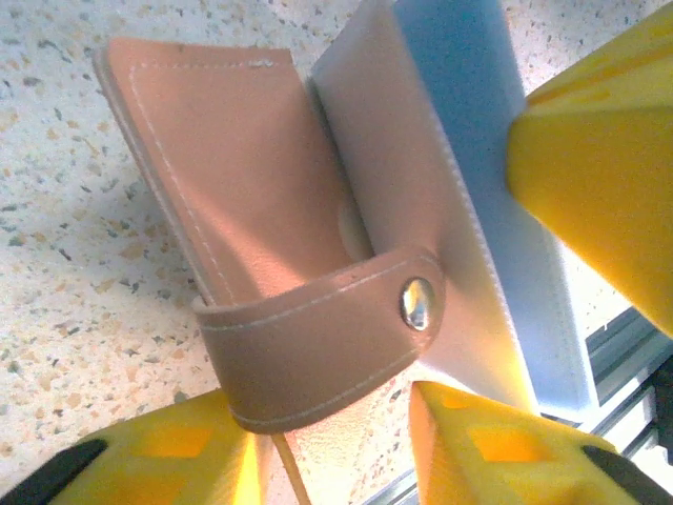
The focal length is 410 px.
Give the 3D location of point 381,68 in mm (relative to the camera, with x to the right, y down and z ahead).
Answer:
(9, -35, 79)

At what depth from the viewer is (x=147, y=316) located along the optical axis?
4.00 inches

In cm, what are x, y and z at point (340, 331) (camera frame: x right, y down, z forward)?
(0.1, 1.3, 6.6)

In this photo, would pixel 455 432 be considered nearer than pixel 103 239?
Yes

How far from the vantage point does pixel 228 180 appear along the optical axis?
0.248ft

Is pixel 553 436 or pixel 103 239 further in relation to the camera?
pixel 103 239

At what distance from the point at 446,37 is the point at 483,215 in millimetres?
32

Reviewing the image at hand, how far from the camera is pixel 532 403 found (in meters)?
0.090

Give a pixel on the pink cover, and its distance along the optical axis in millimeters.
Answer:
(242,179), 78 millimeters

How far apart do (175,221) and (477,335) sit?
6.5cm

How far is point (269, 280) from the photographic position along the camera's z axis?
0.080m

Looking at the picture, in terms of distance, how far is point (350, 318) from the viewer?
67 millimetres

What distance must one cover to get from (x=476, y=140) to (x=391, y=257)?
0.026m

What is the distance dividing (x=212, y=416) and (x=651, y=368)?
0.284 meters

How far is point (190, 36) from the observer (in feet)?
0.339

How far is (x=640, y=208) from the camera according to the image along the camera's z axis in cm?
5.4

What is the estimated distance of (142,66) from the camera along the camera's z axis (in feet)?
0.222
